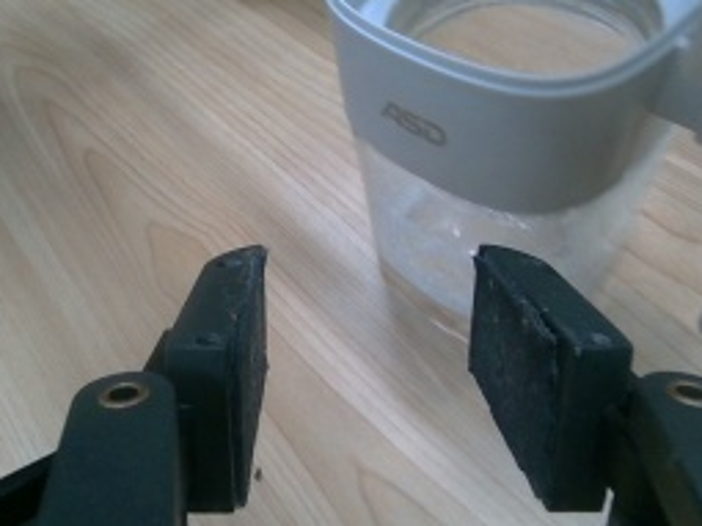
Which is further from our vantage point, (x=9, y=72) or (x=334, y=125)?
(x=9, y=72)

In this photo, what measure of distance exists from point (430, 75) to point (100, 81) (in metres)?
0.23

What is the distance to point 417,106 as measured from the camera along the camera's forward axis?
12.2 centimetres

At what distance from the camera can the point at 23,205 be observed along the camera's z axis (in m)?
0.25

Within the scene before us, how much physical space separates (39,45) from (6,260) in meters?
0.14

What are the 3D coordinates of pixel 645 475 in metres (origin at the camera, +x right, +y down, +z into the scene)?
(0.032, 0.023, 0.067)

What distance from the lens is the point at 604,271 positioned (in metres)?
0.20

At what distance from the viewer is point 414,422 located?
0.18 meters

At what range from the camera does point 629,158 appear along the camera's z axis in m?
0.13

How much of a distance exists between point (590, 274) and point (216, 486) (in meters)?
0.16

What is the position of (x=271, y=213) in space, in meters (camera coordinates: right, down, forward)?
(-0.031, -0.019, 0.229)

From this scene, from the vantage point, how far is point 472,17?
27.1 cm

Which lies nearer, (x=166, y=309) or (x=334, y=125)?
(x=166, y=309)

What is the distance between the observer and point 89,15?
1.061 ft

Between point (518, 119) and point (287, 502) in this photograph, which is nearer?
point (518, 119)

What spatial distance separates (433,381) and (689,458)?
0.13 metres

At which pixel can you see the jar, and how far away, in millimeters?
(510,141), 114 millimeters

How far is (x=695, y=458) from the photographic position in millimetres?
60
